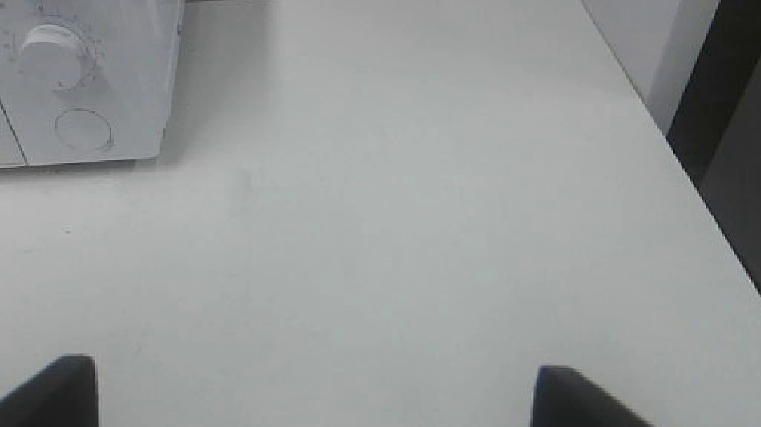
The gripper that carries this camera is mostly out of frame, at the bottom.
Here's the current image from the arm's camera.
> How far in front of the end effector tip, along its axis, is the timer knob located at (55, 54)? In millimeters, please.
roughly 340 mm
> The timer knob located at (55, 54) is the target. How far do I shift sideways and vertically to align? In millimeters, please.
147 mm to the left and 7 mm up
